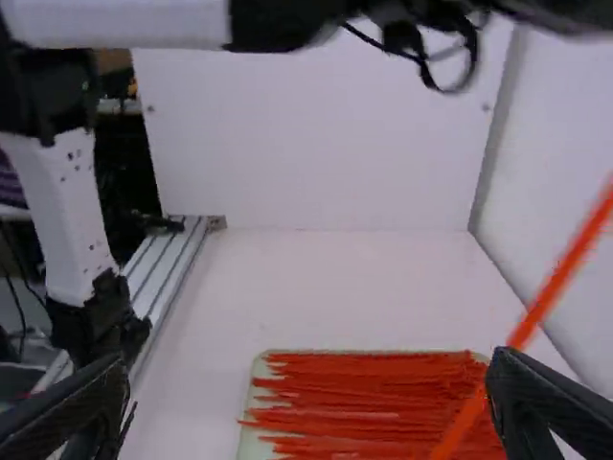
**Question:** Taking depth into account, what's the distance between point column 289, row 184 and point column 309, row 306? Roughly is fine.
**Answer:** Close to 32cm.

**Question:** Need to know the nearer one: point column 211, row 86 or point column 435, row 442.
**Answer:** point column 435, row 442

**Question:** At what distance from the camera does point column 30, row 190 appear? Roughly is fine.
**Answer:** I'd estimate 35cm.

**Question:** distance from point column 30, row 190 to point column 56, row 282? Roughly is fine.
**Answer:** 11cm

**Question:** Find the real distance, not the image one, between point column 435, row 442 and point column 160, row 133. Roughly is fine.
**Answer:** That's roughly 79cm.

